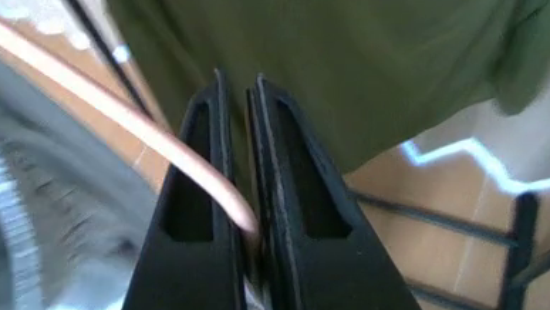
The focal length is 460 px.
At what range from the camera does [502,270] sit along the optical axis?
1.007 meters

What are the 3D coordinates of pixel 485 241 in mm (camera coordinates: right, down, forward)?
(419, 171, 1029)

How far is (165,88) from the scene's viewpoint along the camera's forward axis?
440 mm

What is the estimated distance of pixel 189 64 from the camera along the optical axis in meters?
0.437

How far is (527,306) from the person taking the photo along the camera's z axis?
975 mm

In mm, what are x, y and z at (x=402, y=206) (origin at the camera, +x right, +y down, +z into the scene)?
(271, 110, 1073)

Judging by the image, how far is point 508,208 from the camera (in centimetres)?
104.7

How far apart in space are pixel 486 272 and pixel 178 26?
2.821 ft

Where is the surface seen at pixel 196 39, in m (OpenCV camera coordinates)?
(-0.073, -0.108, 0.419)

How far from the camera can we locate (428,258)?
3.388 ft

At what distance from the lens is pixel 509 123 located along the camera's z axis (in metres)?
0.938

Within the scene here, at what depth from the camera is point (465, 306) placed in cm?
99.2

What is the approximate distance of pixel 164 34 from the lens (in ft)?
1.303
